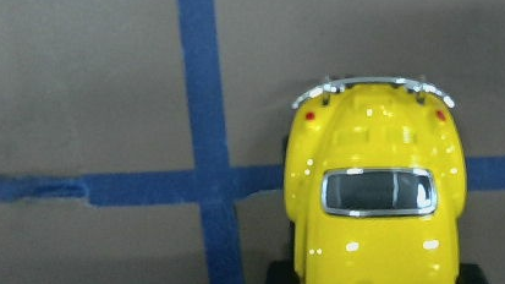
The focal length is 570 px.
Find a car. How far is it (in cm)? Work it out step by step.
Location: (375, 174)
Edge pixels: (294, 231), (456, 231)
Apparent span = 456 - 294 = 162 px
Physical span: about 3.8 cm
Distance from the camera = focal length * physical span / apparent span = 570 * 3.8 / 162 = 13.4 cm
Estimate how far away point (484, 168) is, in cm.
16.2
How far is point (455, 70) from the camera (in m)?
0.16
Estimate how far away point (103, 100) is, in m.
0.16
